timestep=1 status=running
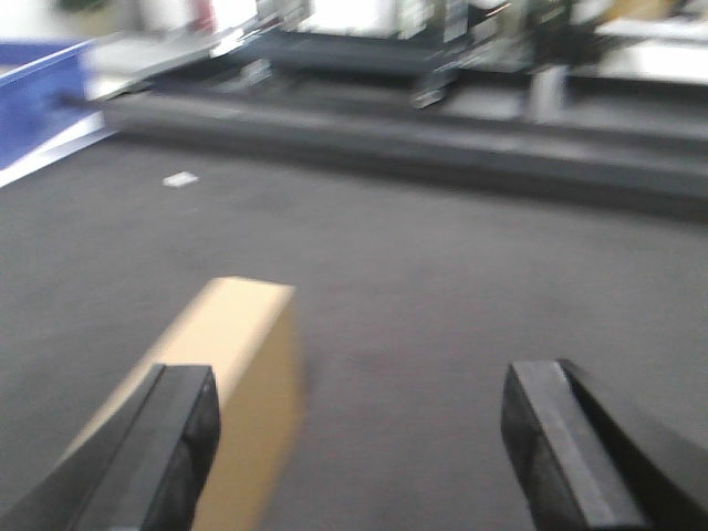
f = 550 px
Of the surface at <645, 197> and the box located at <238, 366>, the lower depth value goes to the box located at <238, 366>.
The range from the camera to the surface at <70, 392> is 54.1 cm.
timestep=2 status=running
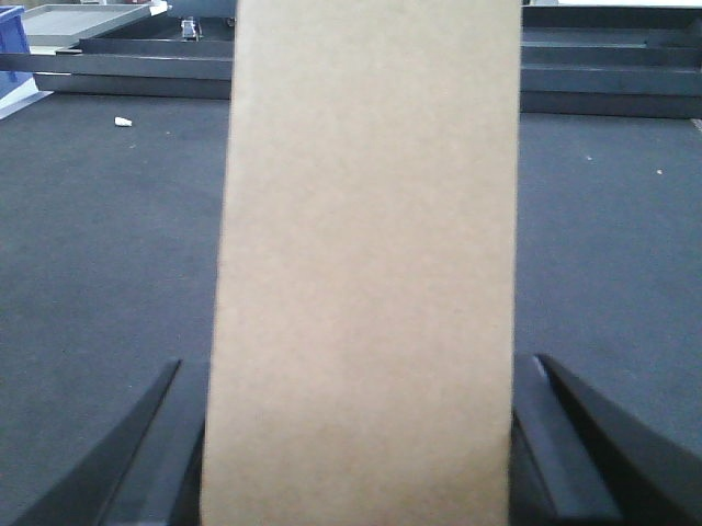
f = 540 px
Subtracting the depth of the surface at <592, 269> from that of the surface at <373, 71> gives -52.6 cm.
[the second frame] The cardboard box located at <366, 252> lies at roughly 8.8 cm from the camera.
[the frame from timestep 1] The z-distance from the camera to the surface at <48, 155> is 114.6 cm.
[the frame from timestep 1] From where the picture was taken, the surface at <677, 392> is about 54.7 cm away.
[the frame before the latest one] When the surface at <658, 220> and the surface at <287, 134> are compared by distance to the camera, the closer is the surface at <658, 220>.
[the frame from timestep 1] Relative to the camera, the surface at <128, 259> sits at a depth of 74.0 cm.
